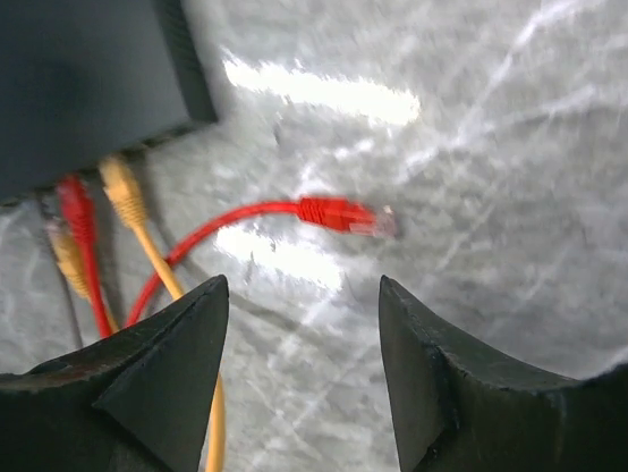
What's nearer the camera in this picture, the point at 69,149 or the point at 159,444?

point at 159,444

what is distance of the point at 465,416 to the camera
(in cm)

5.9

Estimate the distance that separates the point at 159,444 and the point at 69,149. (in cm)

17.3

